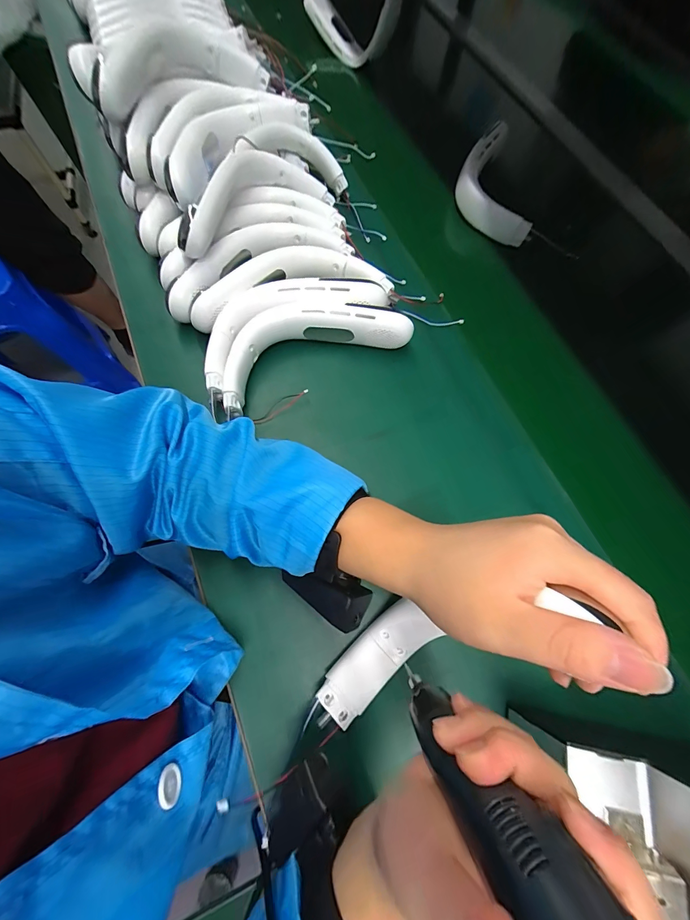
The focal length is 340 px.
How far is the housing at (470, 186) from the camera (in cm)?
52.6
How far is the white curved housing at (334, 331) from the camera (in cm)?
39.0
